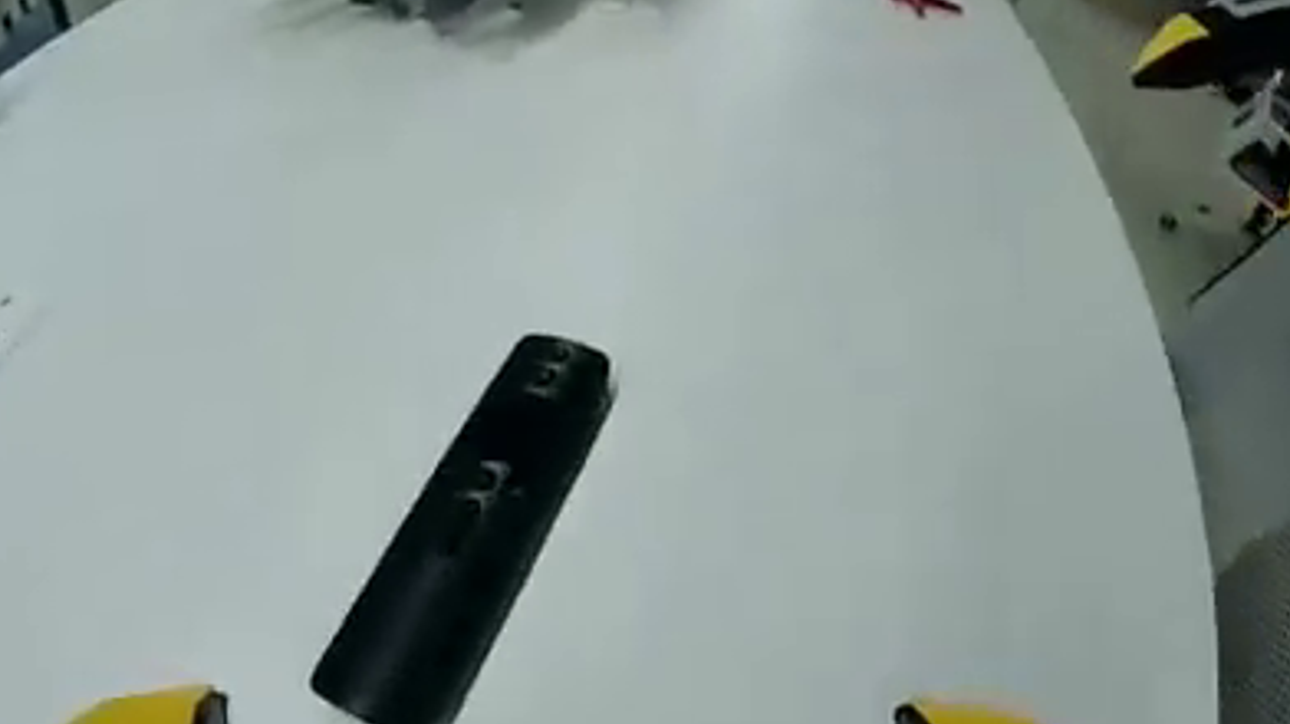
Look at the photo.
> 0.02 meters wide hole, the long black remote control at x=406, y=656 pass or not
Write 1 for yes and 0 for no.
0
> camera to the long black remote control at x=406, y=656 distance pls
0.181 meters
